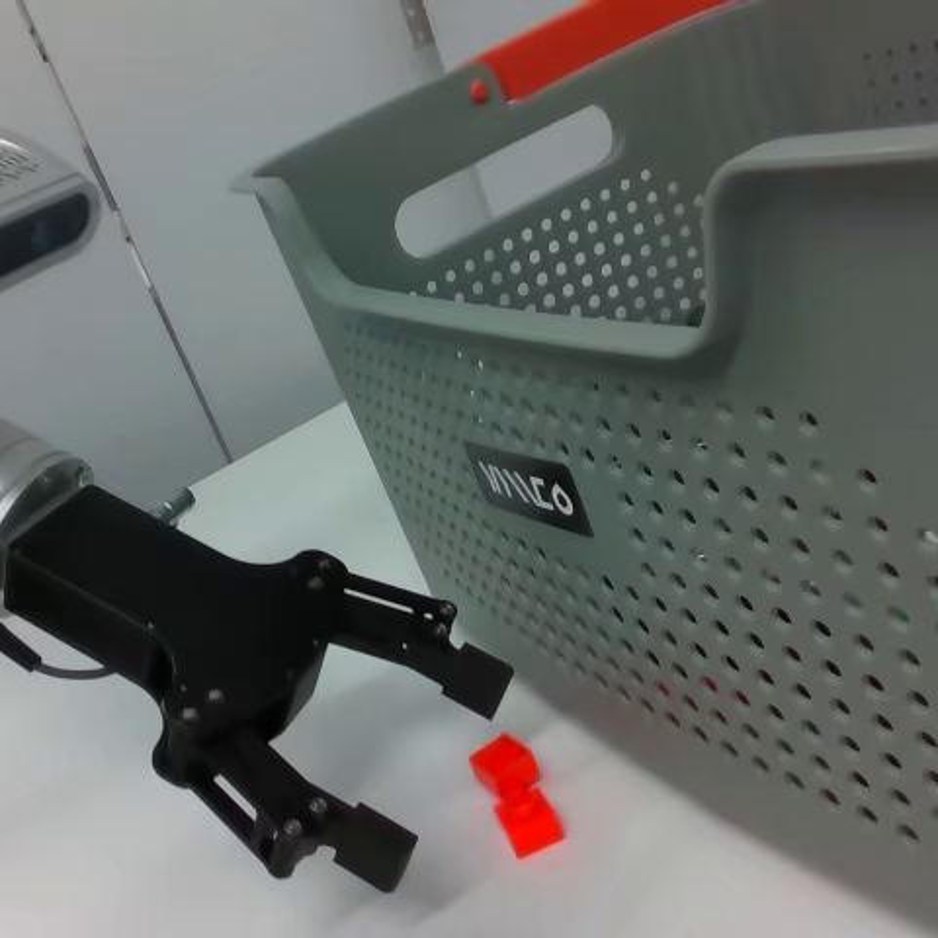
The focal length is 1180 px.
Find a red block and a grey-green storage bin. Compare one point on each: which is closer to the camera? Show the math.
Red block: at (505, 767), depth ≈ 37.6 cm
Grey-green storage bin: at (718, 595), depth ≈ 27.2 cm
Compare the depths: 27.2 < 37.6
Closer to the camera: grey-green storage bin
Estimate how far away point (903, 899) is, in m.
0.281
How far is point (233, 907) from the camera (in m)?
0.384
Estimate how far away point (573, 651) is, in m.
0.355
